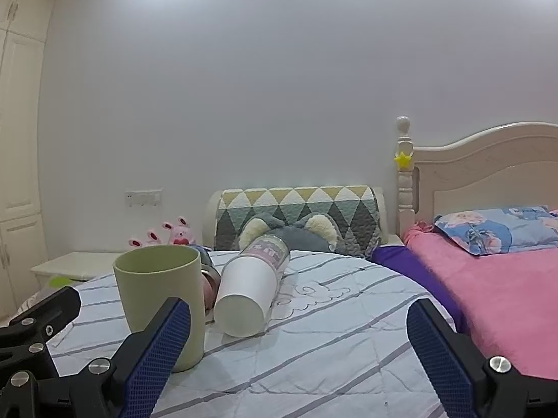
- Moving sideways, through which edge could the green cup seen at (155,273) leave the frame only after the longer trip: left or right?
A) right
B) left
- A)
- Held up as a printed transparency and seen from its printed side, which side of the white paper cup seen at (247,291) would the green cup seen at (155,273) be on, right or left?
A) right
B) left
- B)
